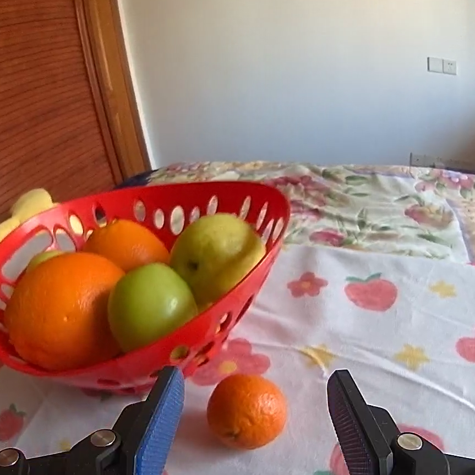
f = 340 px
How wide do my fingers need to spread to hold the orange seen at (247, 409)?
A: 1 inch B: 2 inches
B
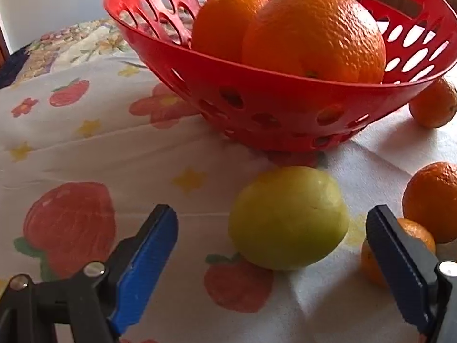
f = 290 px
How wide do my fingers need to spread to hold the green apple seen at (290, 218)?
A: 1 inch B: 2 inches
B
